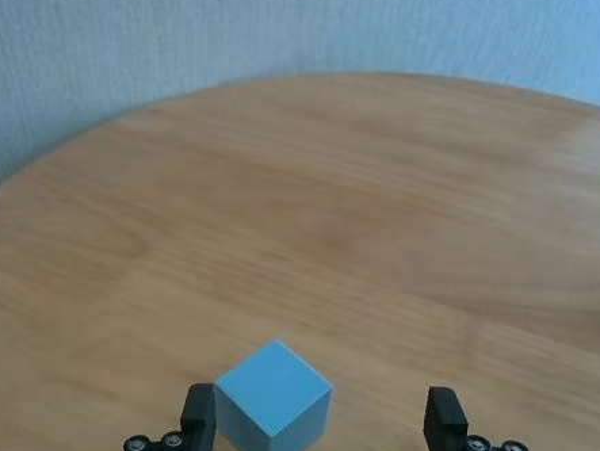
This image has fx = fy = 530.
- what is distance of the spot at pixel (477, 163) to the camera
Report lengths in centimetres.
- 37.8 centimetres
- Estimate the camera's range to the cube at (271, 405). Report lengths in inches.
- 6.9 inches
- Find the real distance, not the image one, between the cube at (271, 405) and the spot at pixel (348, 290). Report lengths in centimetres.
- 10.2 centimetres
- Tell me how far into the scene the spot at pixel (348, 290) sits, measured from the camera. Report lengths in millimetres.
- 267 millimetres
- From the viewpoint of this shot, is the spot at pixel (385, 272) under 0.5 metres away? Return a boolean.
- true
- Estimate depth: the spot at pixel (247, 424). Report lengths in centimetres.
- 17.5 centimetres
